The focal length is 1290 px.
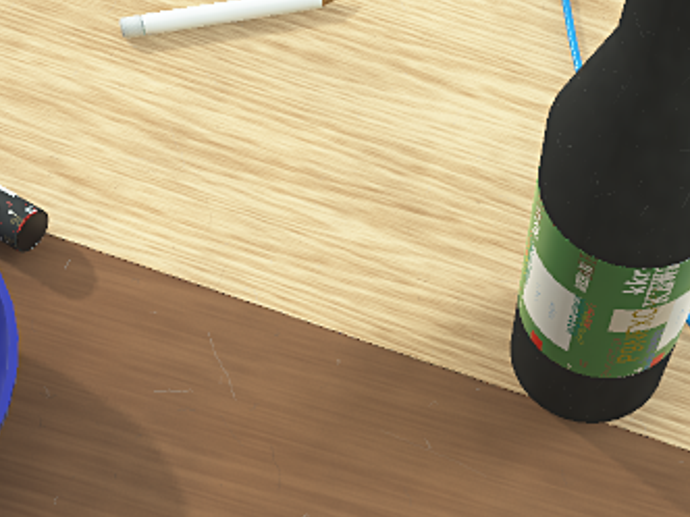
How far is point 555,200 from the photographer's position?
37.2 centimetres

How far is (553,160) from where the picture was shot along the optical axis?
364mm

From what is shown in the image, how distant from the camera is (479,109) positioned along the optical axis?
547mm

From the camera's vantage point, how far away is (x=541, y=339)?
437mm

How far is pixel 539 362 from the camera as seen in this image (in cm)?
45.1

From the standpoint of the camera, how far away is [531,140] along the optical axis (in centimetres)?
53.8
